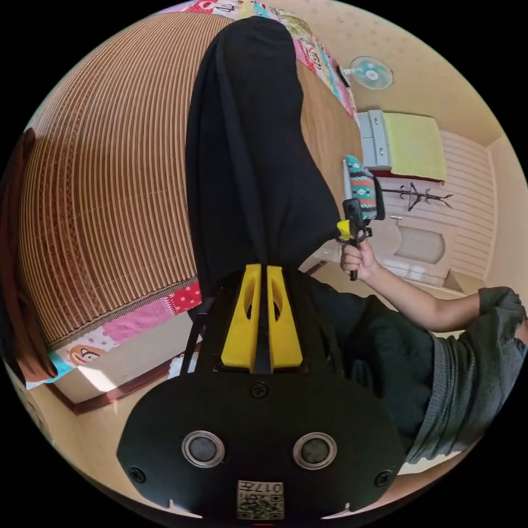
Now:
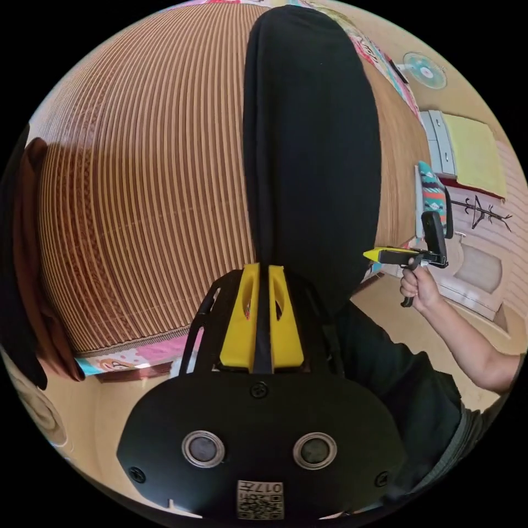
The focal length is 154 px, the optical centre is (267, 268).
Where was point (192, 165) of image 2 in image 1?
[153, 163]
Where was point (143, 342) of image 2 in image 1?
[109, 317]
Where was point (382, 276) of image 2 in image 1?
[325, 264]
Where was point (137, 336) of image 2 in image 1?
[104, 311]
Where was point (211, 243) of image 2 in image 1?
[165, 221]
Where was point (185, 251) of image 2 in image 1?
[145, 227]
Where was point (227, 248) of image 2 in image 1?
[177, 224]
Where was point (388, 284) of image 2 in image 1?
[332, 269]
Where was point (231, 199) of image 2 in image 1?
[180, 187]
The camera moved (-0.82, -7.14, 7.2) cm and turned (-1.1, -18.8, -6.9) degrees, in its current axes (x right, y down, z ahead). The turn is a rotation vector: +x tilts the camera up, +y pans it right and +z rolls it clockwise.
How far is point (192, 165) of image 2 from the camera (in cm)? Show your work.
In image 1: (153, 163)
Lens distortion: too large to triangulate
Estimated depth ~ 15.7 cm
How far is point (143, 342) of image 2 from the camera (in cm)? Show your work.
In image 1: (109, 317)
Lens distortion: too large to triangulate
Estimated depth ~ 19.2 cm
